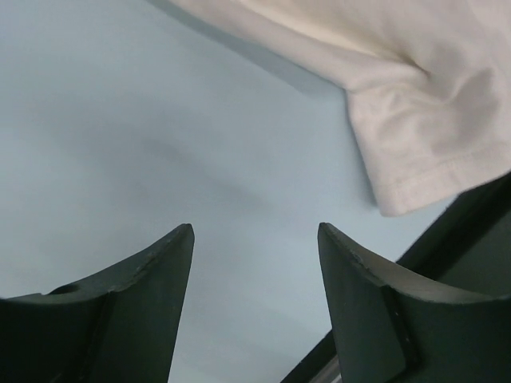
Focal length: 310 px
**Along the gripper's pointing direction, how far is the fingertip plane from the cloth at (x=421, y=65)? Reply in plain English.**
Still 3.6 in.

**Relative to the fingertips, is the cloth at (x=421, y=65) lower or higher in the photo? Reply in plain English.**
In the photo, the cloth at (x=421, y=65) appears higher than the fingertips.

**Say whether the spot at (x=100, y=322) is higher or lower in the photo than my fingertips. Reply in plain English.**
The spot at (x=100, y=322) is lower in the photo.

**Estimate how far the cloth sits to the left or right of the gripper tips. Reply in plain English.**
Something like 3.8 in right.

